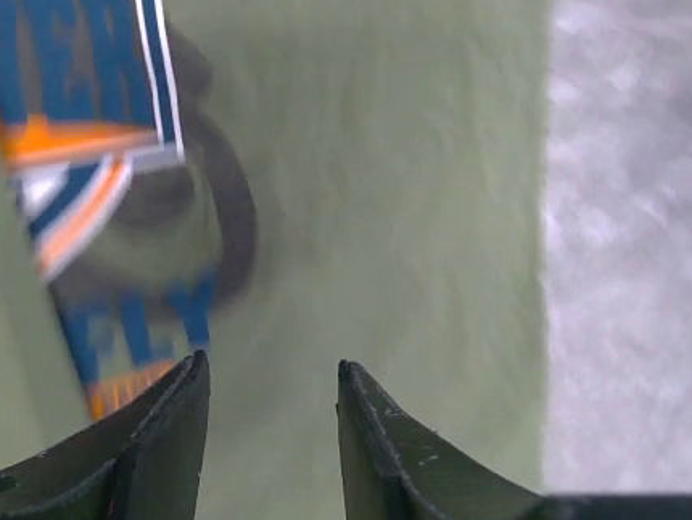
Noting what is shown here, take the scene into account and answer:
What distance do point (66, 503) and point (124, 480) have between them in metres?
0.01

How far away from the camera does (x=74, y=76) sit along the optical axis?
17.6 cm

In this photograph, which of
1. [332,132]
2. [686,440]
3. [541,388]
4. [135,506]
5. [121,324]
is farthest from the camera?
[686,440]

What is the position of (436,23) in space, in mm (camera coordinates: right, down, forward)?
(33, -88, 242)

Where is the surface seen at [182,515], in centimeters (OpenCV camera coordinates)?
(-3.0, 4.7, 11.2)

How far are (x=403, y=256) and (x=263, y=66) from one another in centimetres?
9.4

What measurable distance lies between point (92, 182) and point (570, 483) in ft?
1.02

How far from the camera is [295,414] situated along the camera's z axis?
0.25 m

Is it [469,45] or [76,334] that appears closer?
[76,334]

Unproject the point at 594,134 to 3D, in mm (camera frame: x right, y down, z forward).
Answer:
(115, -58, 304)

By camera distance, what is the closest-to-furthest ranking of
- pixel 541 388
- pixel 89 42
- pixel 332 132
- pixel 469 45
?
pixel 89 42 < pixel 332 132 < pixel 469 45 < pixel 541 388

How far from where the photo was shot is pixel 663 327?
1.235 feet

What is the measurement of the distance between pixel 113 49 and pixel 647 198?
10.80 inches

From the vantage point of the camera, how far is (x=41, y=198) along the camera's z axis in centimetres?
17.8

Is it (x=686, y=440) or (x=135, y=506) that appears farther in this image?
(x=686, y=440)

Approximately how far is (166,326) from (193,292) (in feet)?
0.05

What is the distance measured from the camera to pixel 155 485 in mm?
90

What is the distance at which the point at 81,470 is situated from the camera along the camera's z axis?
77 millimetres

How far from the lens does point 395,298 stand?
260 millimetres

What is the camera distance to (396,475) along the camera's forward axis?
3.18 inches

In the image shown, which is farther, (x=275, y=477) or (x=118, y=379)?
(x=275, y=477)

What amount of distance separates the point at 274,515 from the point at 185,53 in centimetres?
17.9

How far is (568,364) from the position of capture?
0.34 m
